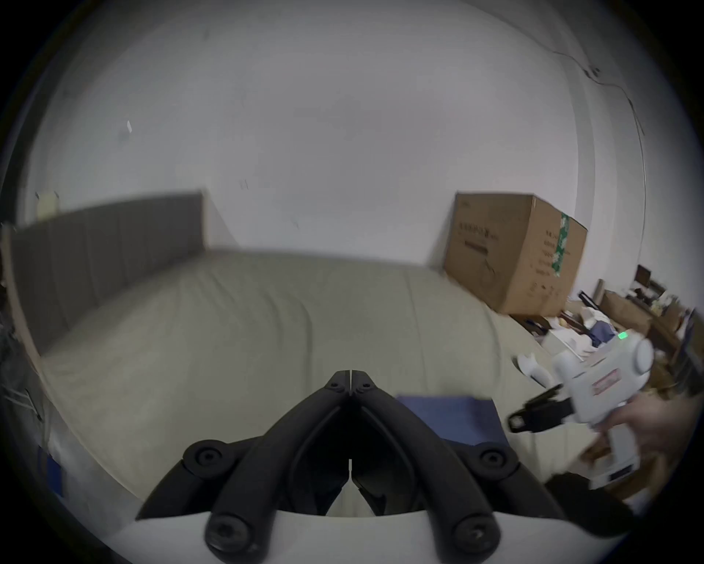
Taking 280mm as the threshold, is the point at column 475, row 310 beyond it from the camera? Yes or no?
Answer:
Yes
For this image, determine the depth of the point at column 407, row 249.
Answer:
1214mm
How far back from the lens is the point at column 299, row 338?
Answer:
441mm
